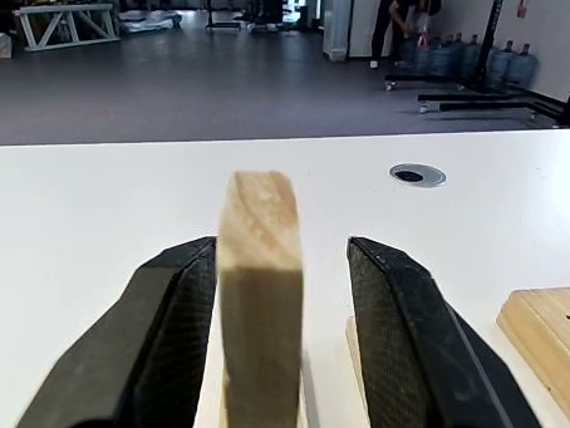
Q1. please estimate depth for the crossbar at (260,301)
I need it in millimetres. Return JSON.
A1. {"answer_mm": 71}

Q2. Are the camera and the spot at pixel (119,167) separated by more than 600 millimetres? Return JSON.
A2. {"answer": false}

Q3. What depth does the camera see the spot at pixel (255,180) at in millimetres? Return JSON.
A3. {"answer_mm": 88}

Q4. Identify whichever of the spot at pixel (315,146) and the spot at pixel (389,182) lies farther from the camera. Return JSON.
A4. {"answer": "spot at pixel (315,146)"}

